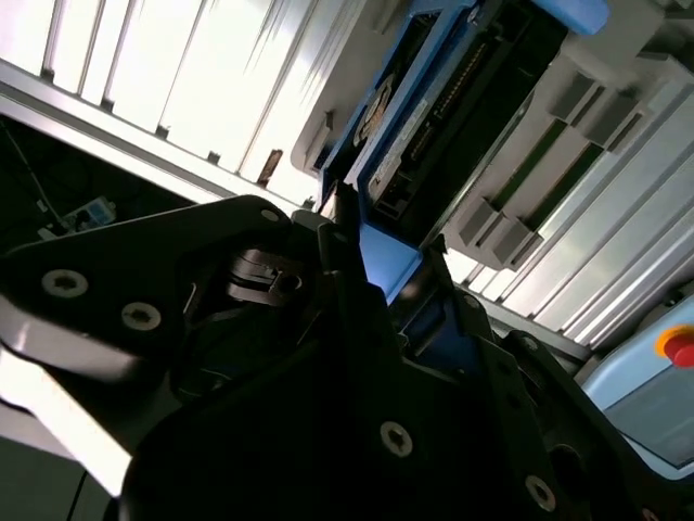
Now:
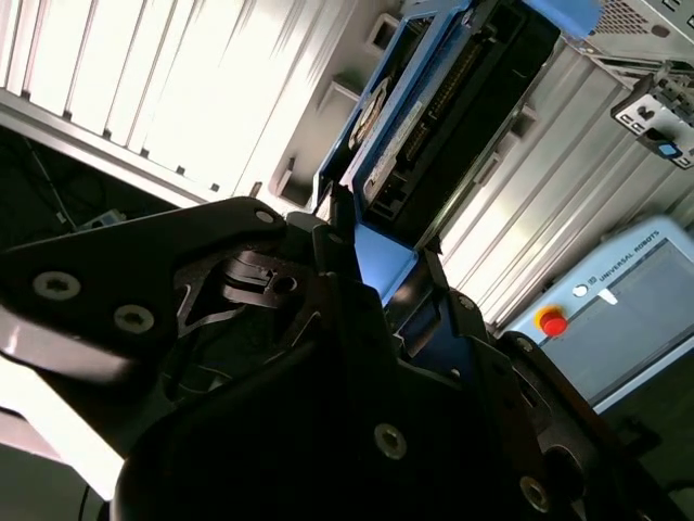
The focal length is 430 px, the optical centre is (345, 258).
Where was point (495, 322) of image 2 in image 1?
[589, 344]
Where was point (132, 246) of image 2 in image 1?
on the gripper
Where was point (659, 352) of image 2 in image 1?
out of view
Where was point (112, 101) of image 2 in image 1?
[51, 21]
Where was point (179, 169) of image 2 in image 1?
[160, 132]
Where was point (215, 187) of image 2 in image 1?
[213, 158]
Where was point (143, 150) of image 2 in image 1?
[106, 102]
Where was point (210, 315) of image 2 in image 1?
on the gripper
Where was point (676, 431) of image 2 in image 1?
out of view
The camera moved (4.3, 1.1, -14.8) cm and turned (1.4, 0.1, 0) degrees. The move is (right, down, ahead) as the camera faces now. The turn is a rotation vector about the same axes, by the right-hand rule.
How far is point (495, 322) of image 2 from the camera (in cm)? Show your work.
Match in image 1: (589, 344)
Lens distortion: small
Corrected for the turn = (589, 344) rotated by (-1.4, -0.1, 0) degrees = (589, 355)
Parallax in x = 589 - 495 = 94 px
Pixels from centre = 589 - 345 = 244 px
Depth = (focal length * move right - pixels from centre * move ahead) / parallax = (430 * 4.3 - 244 * (-14.8)) / 94 = (1849 - (-3611.2)) / 94 = 5460.2 / 94 = 58.1 cm
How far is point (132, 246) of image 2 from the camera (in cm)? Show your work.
Match in image 1: it moves with the camera, so can't triangulate
Depth ~ 8.0 cm
